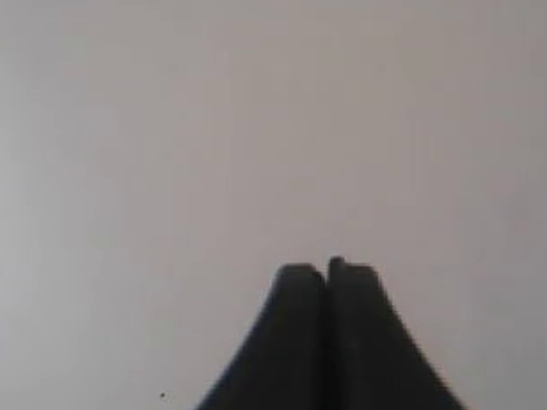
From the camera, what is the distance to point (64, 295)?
0.278m

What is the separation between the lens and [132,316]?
0.271 m

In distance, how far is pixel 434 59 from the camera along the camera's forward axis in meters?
0.330

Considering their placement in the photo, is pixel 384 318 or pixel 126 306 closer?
pixel 384 318

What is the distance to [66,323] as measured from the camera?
272 mm

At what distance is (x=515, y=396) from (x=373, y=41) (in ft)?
0.506

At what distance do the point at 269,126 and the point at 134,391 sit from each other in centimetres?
10.7

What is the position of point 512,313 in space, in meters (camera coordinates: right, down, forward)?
(0.069, 0.031, 0.257)

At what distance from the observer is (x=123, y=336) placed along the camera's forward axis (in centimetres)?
26.7

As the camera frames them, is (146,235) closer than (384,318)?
No

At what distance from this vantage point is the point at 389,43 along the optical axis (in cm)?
33.9

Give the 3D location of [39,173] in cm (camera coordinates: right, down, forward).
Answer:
(-8.2, -1.2, 31.3)

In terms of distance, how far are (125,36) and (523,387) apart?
20.9 cm

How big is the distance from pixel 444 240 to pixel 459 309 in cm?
2.5

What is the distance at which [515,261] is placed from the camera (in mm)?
268

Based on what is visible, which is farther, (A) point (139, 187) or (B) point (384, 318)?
(A) point (139, 187)

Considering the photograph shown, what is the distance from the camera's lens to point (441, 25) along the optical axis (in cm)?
34.3

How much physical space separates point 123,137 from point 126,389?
0.329ft

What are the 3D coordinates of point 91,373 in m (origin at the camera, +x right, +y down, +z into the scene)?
(-0.051, 0.047, 0.260)

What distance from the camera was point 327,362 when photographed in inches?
3.72

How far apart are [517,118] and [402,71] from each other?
48mm
